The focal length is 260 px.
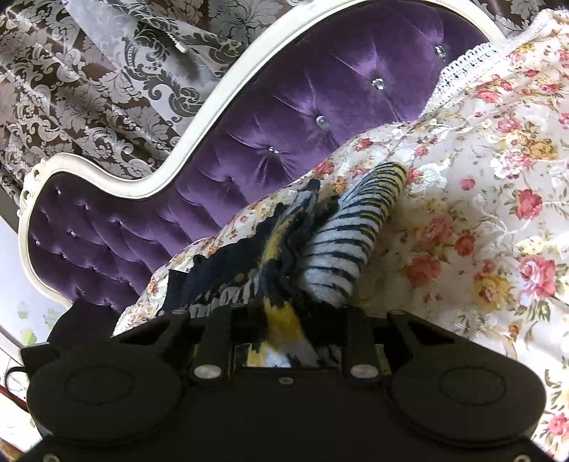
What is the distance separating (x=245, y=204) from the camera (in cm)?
44.0

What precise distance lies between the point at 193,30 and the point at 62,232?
25.30 inches

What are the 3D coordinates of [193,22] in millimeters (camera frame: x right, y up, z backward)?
(-148, 332, -298)

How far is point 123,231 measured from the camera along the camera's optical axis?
0.556 metres

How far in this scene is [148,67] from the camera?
0.308 meters

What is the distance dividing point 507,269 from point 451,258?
37mm

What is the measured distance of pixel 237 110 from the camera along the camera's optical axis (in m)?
0.344

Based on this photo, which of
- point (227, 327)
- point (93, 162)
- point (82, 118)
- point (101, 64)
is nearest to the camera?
point (227, 327)

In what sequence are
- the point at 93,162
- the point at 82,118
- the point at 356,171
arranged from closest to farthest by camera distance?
the point at 356,171
the point at 82,118
the point at 93,162

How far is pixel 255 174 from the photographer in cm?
39.0

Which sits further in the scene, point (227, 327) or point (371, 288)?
point (371, 288)

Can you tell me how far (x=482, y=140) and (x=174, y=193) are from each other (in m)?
0.494

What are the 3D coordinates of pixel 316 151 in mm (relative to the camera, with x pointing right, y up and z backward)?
(38, 111, -345)

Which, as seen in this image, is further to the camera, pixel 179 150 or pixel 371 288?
pixel 179 150

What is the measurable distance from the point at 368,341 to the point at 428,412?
3.2 centimetres

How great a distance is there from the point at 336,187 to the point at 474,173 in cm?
15.0

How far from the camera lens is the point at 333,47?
10.10 inches

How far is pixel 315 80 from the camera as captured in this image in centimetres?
28.6

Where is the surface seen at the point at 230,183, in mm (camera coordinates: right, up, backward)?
(-94, 82, -422)

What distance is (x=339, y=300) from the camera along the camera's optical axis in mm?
105

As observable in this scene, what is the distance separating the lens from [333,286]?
0.354 feet

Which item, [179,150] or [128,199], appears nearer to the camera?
[179,150]

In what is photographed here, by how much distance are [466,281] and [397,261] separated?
52mm
